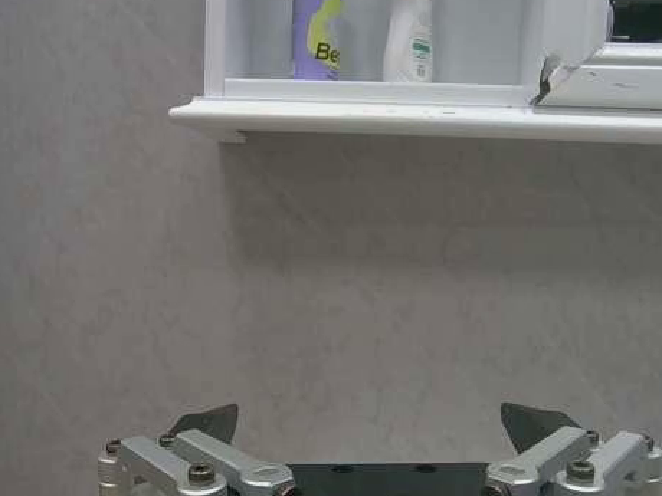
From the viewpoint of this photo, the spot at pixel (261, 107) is 48.9 cm away.
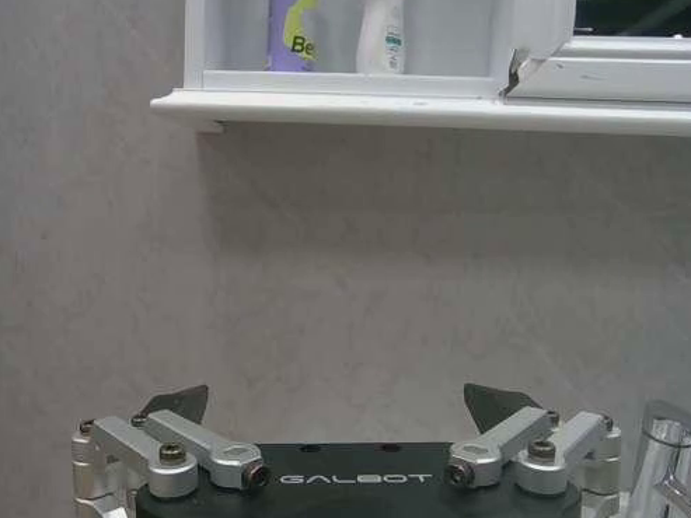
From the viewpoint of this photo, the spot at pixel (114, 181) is 59.4 cm away.
